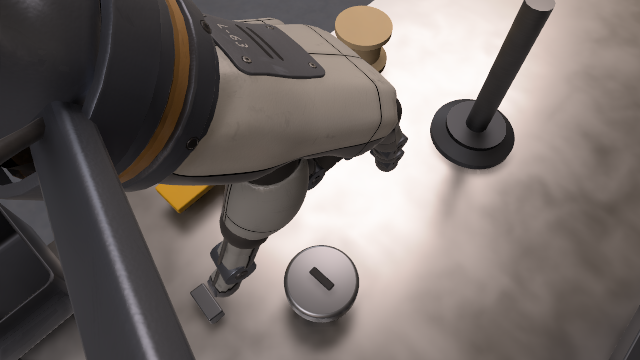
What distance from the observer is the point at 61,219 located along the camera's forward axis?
0.071m

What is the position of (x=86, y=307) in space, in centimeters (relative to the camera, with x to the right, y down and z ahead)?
(-3.2, 1.7, 6.2)

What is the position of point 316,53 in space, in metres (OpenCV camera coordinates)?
(-0.001, -0.047, 0.167)

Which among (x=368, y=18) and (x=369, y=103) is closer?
(x=369, y=103)

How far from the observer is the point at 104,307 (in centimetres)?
5.9

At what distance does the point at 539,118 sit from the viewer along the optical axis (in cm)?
57.0

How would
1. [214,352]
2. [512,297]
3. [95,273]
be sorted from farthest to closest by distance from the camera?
[512,297], [214,352], [95,273]

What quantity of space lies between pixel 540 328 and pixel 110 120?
462 mm

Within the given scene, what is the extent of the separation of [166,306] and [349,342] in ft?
1.306

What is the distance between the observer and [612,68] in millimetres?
615

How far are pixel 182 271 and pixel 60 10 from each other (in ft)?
1.361

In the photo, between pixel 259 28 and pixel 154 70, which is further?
pixel 259 28

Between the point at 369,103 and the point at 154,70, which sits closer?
the point at 154,70

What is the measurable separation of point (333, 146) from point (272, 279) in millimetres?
325

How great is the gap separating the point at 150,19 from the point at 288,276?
34.6 cm

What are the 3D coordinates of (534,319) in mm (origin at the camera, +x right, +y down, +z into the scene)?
(211, 137, 445)

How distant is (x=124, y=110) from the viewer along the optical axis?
9.1 centimetres

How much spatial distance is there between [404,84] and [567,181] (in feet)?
0.749

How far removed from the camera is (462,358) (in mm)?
425

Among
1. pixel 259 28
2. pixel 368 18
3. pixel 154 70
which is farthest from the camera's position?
pixel 368 18

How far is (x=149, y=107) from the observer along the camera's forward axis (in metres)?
0.099

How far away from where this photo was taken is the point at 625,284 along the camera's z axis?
18.26 inches

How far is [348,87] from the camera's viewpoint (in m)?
0.162
